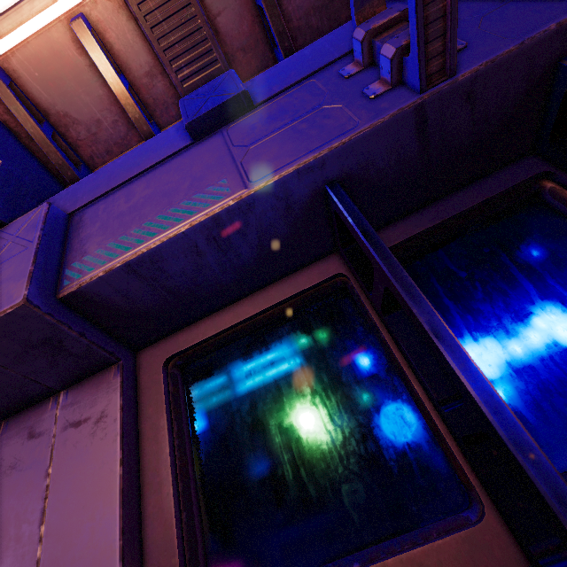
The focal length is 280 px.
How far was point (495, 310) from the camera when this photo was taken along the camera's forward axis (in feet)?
4.57

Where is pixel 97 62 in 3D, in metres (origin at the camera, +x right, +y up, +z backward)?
(-1.22, 1.45, -1.86)

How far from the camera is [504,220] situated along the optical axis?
5.23 ft

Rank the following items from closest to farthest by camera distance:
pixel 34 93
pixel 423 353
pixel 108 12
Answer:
pixel 423 353 → pixel 108 12 → pixel 34 93

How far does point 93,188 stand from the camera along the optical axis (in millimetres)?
1842

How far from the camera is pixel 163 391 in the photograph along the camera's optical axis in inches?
62.7

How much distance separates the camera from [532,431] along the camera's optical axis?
1.14 metres

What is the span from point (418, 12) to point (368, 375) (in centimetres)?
153

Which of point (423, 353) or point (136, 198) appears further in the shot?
point (136, 198)

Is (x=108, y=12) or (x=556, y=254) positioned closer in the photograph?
(x=556, y=254)

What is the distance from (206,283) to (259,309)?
330 millimetres

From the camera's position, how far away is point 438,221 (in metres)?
1.53

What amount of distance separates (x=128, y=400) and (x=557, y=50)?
2.66 meters

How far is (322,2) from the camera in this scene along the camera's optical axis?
6.64 feet

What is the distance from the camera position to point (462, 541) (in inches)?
37.1

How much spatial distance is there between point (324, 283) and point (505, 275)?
920mm

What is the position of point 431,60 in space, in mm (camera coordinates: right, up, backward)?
(626, 939, -1195)

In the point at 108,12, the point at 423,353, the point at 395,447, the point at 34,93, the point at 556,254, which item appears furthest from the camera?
the point at 34,93

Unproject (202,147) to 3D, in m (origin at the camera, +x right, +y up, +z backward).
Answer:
(-0.47, 0.80, -1.66)

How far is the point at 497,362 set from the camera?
1291 millimetres

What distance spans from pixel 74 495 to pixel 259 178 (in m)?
1.74

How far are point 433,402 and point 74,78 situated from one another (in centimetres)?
296

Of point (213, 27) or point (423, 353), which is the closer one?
point (423, 353)
